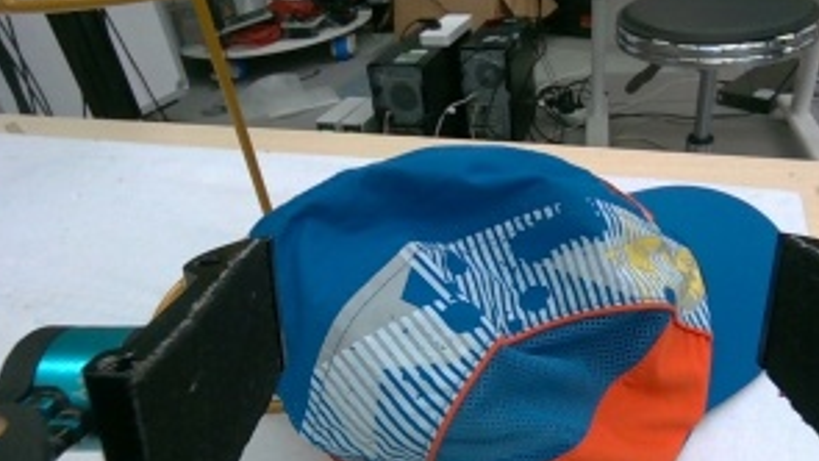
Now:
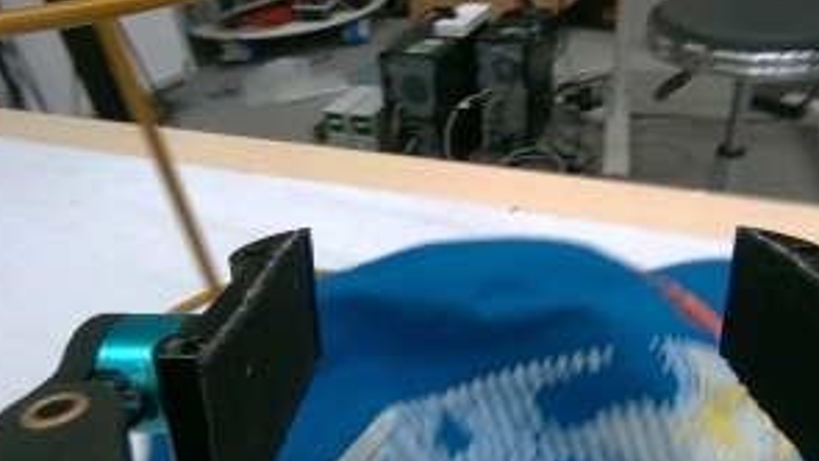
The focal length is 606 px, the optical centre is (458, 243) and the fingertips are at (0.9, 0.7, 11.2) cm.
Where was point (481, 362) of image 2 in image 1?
[471, 220]
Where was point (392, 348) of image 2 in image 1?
[412, 211]
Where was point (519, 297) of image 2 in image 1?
[496, 173]
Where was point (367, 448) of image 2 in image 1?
[400, 262]
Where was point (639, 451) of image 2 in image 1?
[581, 270]
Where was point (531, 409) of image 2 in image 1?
[508, 253]
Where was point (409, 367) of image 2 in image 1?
[421, 224]
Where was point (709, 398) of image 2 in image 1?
[630, 240]
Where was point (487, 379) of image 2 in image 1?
[475, 235]
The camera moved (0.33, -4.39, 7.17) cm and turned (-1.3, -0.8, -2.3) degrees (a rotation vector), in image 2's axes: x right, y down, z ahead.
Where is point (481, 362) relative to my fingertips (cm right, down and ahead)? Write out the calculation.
In image 1: (471, 220)
Lens distortion: small
Without the rotation = (471, 220) rotated by (1.3, 0.8, 2.3) degrees = (481, 207)
Disparity in y = 207 - 362 = -155 px
Pixels from centre = 207 - 243 = -36 px
Depth = (focal length × move down - pixels from centre × move ahead) / disparity = (606 × (-4.39) - (-36) × 7.17) / (-155) = (-2660.34 - (-258.12)) / (-155) = -2402.22 / (-155) = 15.5 cm
Right of the camera = (x - centre x) × depth / focal length = (481 - 458) × 15.5 / 606 = 0.6 cm
Down from the camera = (y - centre y) × depth / focal length = (362 - 243) × 15.5 / 606 = 3.0 cm
From the fingertips = (right, down, depth) - fingertips = (0.6, 3.0, 15.5) - (0.9, 0.7, 11.2) = (-0.3, 2.3, 4.3) cm
Between the fingers? no
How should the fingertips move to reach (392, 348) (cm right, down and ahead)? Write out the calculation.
In image 1: (412, 211)
Lens distortion: small
Without the rotation = (412, 211) rotated by (1.3, 0.8, 2.3) degrees = (422, 196)
Disparity in y = 196 - 348 = -152 px
Pixels from centre = 196 - 243 = -47 px
Depth = (focal length × move down - pixels from centre × move ahead) / disparity = (606 × (-4.39) - (-47) × 7.17) / (-152) = (-2660.34 - (-336.99)) / (-152) = -2323.35 / (-152) = 15.3 cm
Right of the camera = (x - centre x) × depth / focal length = (392 - 458) × 15.3 / 606 = -1.7 cm
Down from the camera = (y - centre y) × depth / focal length = (348 - 243) × 15.3 / 606 = 2.7 cm
From the fingertips = (right, down, depth) - fingertips = (-1.7, 2.7, 15.3) - (0.9, 0.7, 11.2) = (-2.6, 2.0, 4.1) cm
Between the fingers? no
